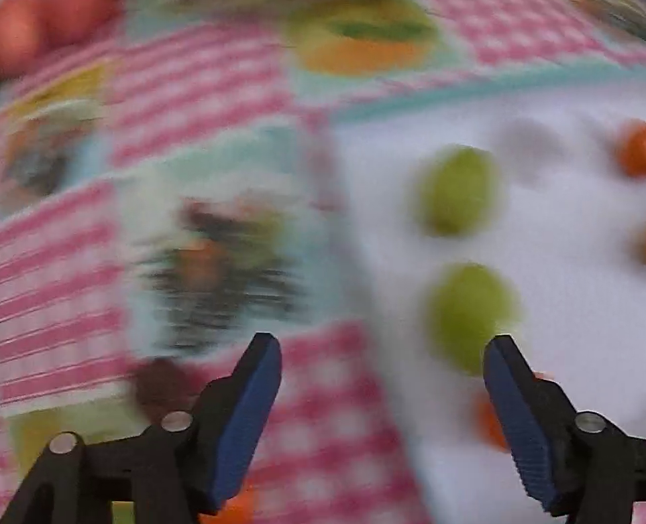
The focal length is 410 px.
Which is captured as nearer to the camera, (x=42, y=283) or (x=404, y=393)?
(x=404, y=393)

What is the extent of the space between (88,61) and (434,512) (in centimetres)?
37.8

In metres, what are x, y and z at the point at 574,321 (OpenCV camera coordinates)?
(0.126, 0.033, 0.180)

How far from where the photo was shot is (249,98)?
22.9 cm

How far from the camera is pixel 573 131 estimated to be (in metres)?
0.210

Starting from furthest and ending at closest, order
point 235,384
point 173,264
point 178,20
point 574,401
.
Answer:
point 178,20
point 173,264
point 574,401
point 235,384

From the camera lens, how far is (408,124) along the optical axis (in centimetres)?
21.0

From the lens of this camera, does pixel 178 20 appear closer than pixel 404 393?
No

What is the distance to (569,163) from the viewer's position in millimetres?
204

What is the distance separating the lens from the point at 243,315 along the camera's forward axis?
0.199 metres

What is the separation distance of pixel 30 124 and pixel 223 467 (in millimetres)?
304

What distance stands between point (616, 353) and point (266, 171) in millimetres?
213

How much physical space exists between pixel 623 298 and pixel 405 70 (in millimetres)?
186

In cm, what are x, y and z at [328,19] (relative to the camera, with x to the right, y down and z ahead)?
(-0.1, -16.7, 25.0)

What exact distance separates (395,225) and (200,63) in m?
0.170

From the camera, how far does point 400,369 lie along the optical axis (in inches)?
7.18

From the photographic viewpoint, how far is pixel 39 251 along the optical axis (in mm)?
217

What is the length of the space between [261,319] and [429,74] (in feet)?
0.562

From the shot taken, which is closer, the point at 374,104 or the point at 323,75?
the point at 374,104

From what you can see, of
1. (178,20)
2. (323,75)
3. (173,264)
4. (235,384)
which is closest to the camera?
(235,384)

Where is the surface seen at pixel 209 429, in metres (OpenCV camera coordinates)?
(-0.025, 0.035, 0.080)

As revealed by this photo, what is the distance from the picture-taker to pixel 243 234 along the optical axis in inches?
8.32

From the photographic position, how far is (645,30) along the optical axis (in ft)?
0.764
